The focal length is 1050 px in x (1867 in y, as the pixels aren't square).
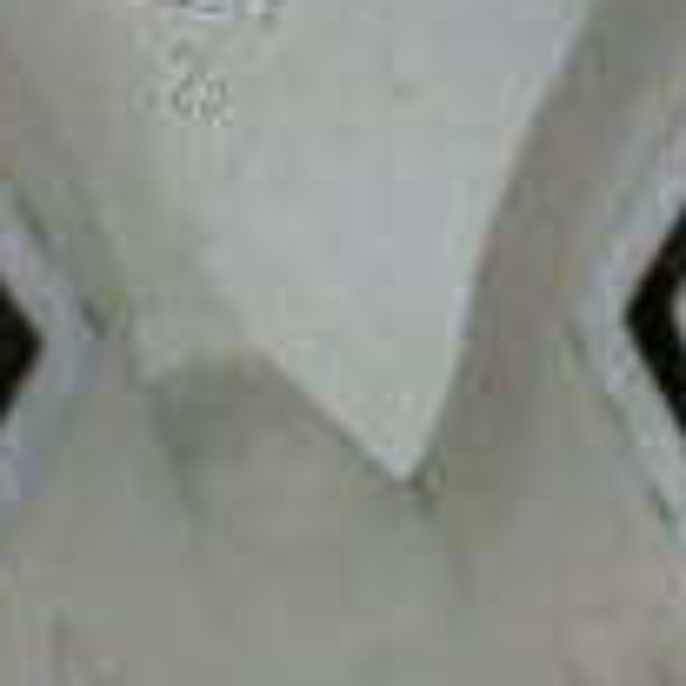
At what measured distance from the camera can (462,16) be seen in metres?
0.19

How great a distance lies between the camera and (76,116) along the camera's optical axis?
0.17 m

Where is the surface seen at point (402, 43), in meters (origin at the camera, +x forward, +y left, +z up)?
(0.186, -0.010, 0.029)

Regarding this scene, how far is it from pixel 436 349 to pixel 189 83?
0.05 meters

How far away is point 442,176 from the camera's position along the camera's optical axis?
0.19 metres

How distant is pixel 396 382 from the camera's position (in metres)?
0.19

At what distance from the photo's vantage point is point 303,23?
182 millimetres

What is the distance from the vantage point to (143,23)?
0.17 meters

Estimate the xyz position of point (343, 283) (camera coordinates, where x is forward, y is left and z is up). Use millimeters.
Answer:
(186, 0, 6)

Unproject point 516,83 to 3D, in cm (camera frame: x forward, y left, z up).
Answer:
(19.2, -3.1, 2.6)

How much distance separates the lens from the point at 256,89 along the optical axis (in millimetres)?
181

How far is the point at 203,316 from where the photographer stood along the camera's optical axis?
0.18m

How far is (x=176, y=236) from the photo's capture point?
0.18 metres

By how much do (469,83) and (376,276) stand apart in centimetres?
2.5
